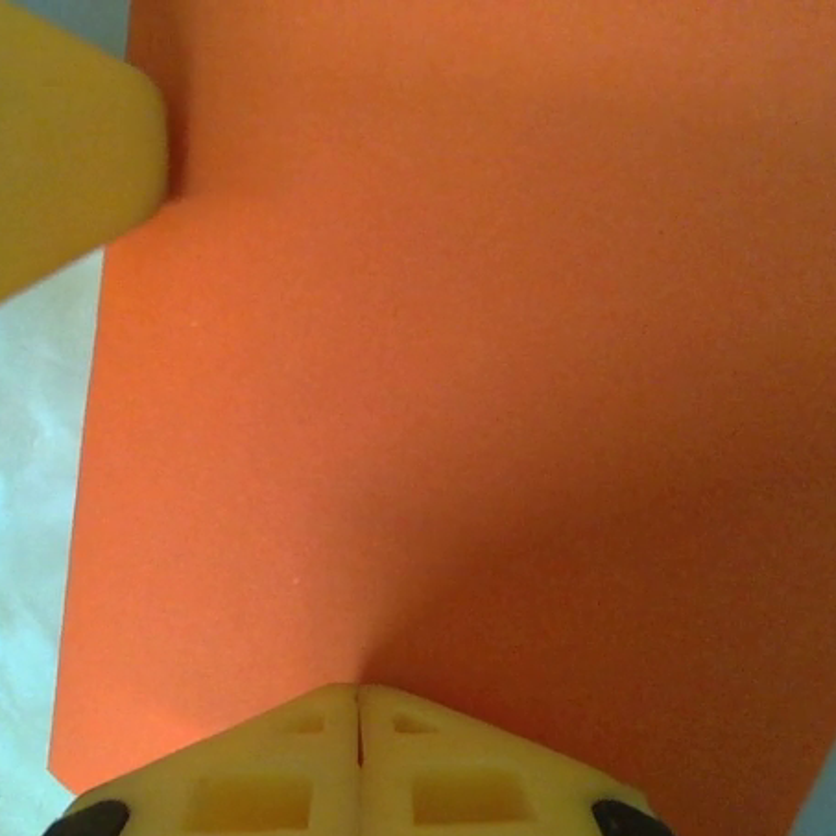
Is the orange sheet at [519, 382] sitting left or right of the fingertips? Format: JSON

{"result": "right"}

